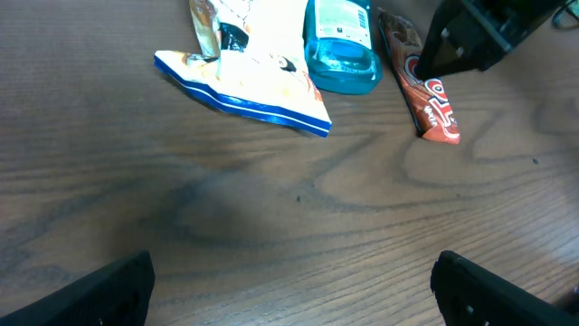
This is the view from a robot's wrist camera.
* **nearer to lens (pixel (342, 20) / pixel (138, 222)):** Pixel (138, 222)
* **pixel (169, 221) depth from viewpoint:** 20.3 cm
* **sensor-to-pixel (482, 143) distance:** 33.0 cm
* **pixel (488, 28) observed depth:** 21.8 cm
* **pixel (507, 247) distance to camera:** 28.4 cm
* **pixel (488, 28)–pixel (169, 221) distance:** 27.3 cm
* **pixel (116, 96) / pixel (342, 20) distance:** 21.2 cm
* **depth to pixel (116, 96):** 22.5 cm
